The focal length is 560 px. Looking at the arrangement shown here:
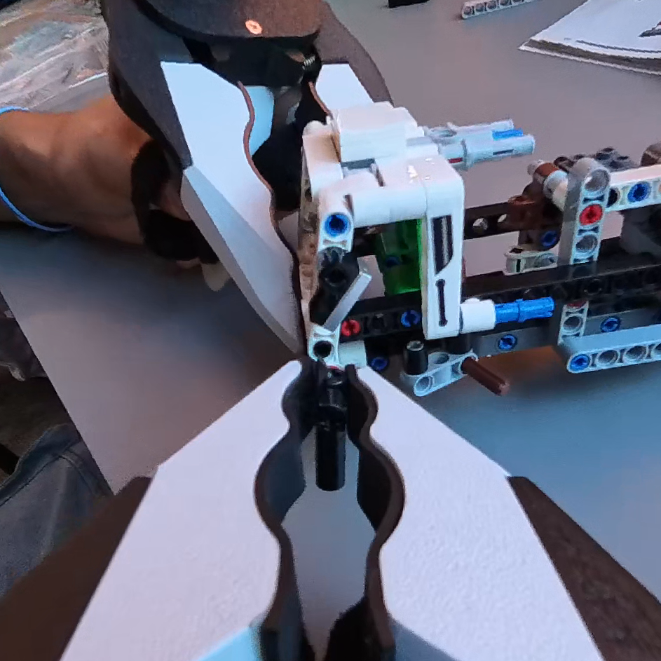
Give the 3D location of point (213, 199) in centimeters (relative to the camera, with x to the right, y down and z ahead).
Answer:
(-3.5, -3.7, 18.1)

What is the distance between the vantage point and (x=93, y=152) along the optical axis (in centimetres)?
27.1

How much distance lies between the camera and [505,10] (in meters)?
0.417

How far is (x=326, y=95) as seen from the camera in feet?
0.722

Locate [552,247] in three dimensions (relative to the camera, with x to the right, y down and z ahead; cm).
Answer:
(6.5, -2.2, 17.1)

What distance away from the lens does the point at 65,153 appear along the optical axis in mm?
285

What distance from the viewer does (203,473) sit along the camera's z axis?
9.3 centimetres

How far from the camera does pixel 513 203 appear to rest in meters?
0.170

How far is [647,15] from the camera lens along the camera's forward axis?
35.1 centimetres

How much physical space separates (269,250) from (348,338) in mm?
42

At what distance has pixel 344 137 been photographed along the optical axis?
0.469ft

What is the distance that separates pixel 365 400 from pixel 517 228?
85mm

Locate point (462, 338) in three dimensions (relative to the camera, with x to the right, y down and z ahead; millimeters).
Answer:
(38, 4, 163)

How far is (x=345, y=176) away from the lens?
140mm
